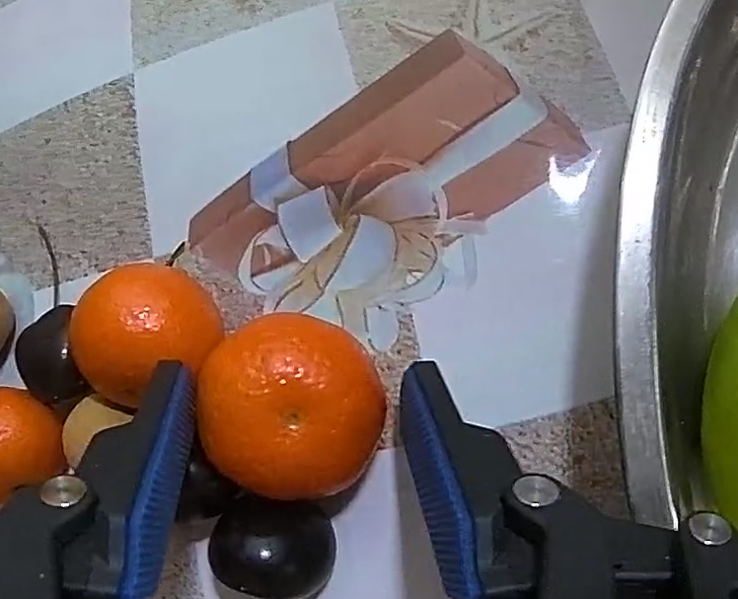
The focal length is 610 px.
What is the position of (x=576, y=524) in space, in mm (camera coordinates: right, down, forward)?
(29, 31, 76)

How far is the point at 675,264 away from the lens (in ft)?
0.365

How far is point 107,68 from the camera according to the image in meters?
0.174

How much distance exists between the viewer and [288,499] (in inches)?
4.80

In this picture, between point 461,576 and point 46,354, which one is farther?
point 46,354

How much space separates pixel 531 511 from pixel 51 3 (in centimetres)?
22.7

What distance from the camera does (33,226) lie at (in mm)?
173

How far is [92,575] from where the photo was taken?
6.5 centimetres

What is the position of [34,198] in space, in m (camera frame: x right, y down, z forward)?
(-0.109, -0.031, 0.175)

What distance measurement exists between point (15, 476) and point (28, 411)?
18 millimetres

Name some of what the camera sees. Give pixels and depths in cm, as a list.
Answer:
- steel bowl (640, 177): 10.6 cm

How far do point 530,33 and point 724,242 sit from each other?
7.3 centimetres

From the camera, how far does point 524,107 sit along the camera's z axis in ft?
0.473

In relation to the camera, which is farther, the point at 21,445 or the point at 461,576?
the point at 21,445

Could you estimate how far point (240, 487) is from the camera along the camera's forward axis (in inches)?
5.16

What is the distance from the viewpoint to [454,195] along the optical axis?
145mm

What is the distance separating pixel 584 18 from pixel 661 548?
0.130 metres

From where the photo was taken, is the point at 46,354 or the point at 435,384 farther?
the point at 46,354
